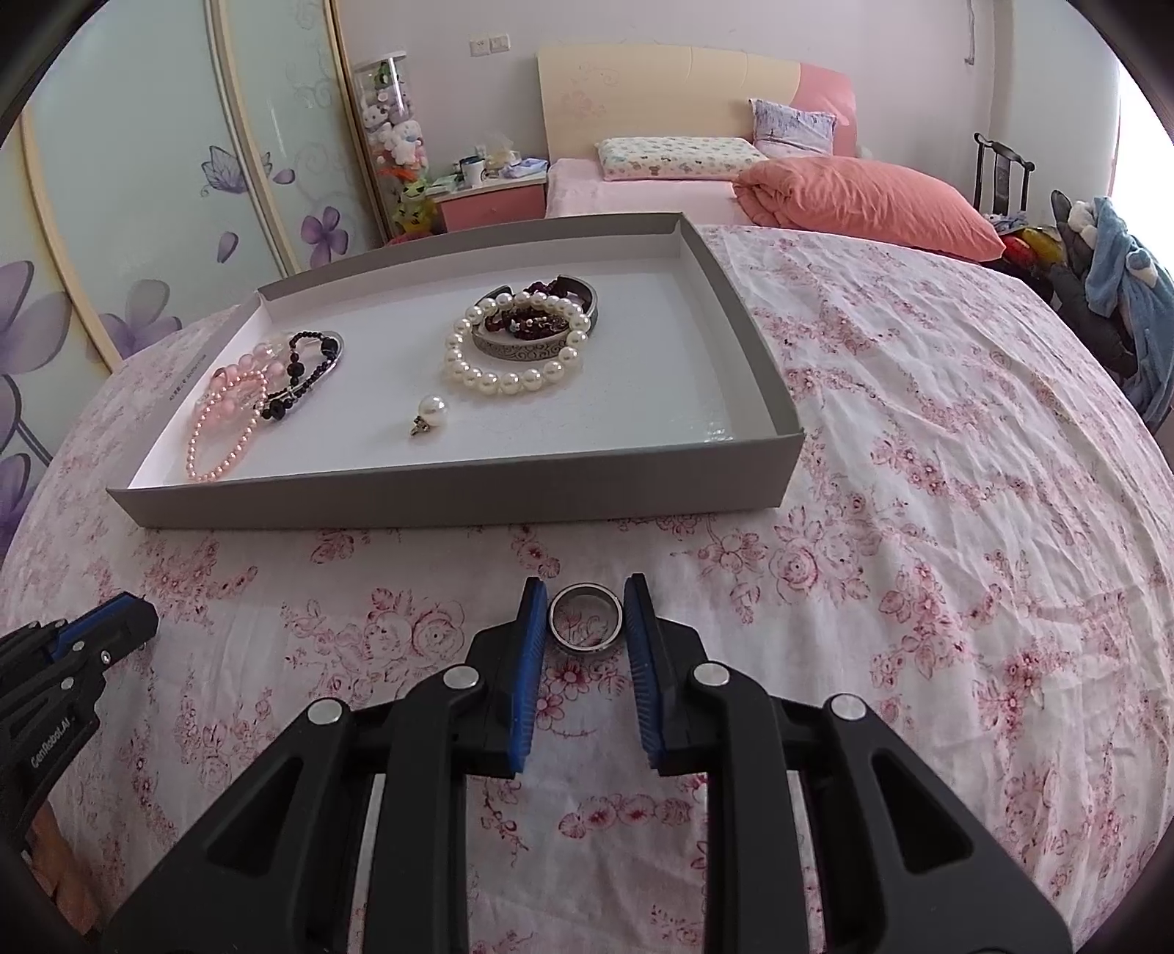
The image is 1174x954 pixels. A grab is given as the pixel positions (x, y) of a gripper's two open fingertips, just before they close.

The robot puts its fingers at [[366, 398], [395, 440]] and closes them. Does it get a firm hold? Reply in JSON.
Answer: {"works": false, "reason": "misses"}

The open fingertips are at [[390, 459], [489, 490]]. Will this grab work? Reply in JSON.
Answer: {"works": false, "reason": "misses"}

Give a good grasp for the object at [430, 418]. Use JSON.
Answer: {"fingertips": [[384, 419], [485, 417]]}

